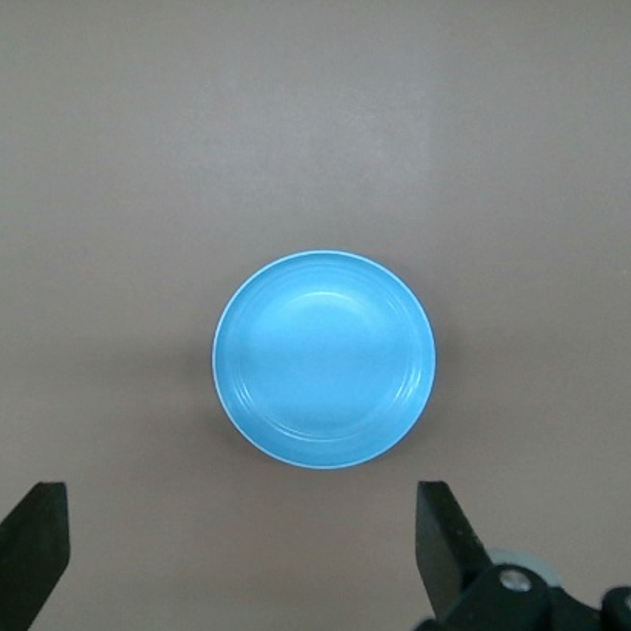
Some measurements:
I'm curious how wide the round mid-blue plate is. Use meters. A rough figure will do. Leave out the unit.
0.20

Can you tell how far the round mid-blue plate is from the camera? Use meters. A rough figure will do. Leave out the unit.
0.54

